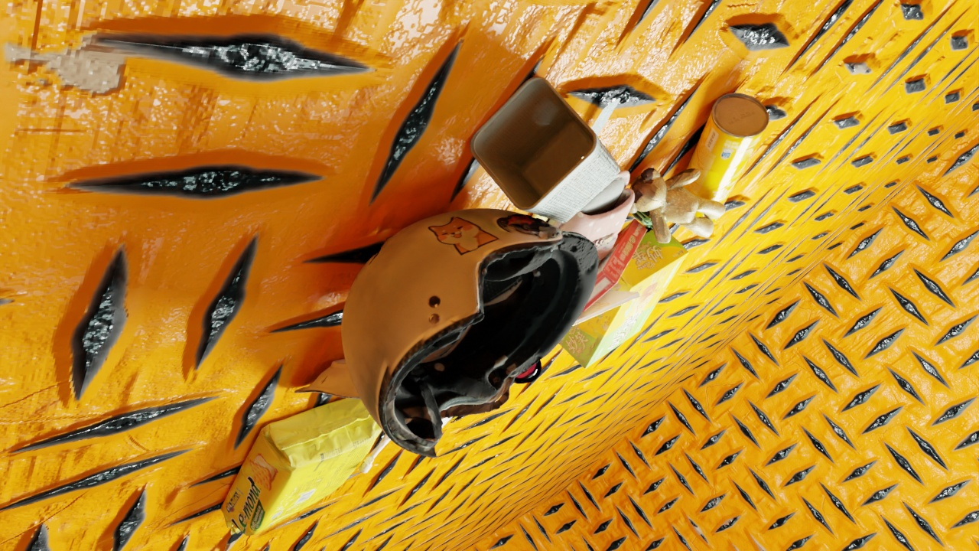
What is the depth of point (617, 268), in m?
0.94
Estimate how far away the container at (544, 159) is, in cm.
64.0
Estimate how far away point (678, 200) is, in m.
0.89
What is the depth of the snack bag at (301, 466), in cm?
92.6
